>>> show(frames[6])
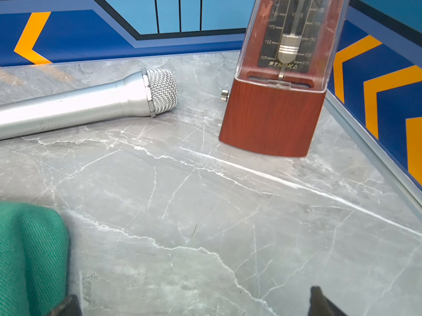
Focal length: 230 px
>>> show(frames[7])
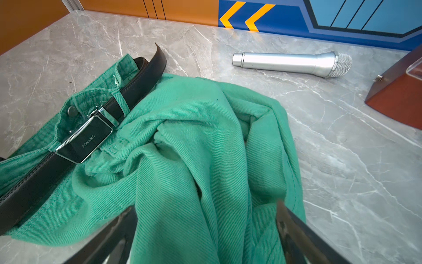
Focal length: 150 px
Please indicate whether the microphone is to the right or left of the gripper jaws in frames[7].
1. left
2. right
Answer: 2
